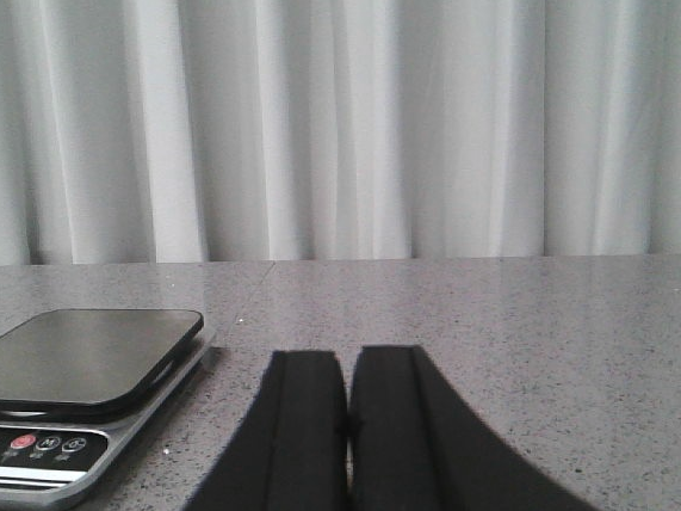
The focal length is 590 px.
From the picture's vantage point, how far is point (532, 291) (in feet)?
1.95

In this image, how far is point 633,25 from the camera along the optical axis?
2.098 feet

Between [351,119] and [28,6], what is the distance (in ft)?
1.36

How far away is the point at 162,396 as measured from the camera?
361mm

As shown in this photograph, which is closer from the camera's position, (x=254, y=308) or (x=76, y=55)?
(x=254, y=308)

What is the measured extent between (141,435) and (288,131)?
44.4 centimetres

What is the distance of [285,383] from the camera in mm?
93

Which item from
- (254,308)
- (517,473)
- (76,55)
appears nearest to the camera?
(517,473)

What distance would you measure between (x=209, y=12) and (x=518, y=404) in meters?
0.56

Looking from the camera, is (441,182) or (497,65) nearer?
(497,65)

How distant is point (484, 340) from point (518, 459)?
0.42 meters

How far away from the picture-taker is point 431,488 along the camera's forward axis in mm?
72

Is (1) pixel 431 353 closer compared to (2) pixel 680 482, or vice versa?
(2) pixel 680 482

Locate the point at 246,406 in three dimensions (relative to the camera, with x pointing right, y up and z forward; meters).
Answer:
(-0.061, -0.098, 0.387)

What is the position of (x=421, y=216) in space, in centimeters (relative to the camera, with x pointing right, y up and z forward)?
(10.1, 4.9, 73.3)

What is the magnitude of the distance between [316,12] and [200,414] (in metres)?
0.50

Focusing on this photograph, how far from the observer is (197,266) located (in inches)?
28.67

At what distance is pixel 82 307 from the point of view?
23.58 inches

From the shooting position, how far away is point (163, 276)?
2.265 ft

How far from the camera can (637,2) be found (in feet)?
2.08

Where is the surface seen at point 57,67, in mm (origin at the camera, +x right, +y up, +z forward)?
(-334, 222, 688)

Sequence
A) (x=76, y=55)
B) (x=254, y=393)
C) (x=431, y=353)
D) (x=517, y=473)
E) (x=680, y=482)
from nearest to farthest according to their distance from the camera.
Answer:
(x=517, y=473) < (x=680, y=482) < (x=254, y=393) < (x=431, y=353) < (x=76, y=55)

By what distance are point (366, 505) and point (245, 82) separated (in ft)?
2.30
